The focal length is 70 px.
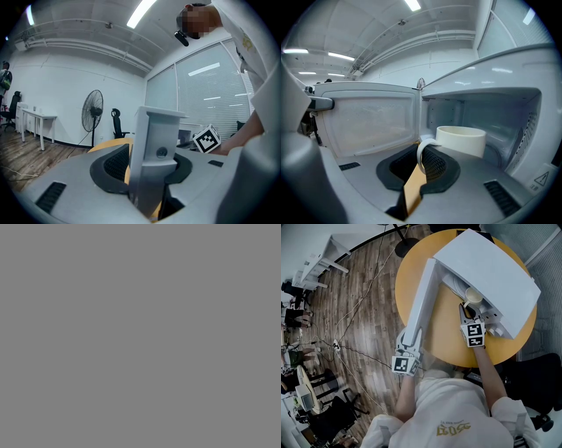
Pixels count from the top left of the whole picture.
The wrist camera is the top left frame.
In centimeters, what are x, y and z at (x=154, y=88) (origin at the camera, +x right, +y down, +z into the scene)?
(38.6, -63.3, 177.5)

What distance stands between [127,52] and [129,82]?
109.8 cm

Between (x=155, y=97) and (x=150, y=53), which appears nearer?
(x=155, y=97)

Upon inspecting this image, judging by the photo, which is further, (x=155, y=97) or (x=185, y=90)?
(x=155, y=97)

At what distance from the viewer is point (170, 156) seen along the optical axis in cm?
6.1

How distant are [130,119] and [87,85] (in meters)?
1.564

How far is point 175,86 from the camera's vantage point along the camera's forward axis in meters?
1.221

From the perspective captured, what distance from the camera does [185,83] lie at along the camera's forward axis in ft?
3.373

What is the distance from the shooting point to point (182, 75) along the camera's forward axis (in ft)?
3.576

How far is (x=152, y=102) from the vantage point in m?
1.769

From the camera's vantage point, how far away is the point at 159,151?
6.0 cm

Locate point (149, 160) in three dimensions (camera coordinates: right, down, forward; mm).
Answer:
(8, 51, 58)

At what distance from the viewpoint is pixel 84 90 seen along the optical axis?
1.410m

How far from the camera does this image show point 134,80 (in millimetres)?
2192

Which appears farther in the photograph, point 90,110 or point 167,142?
point 90,110

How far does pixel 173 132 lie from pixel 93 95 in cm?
147.0

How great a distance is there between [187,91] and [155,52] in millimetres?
2178
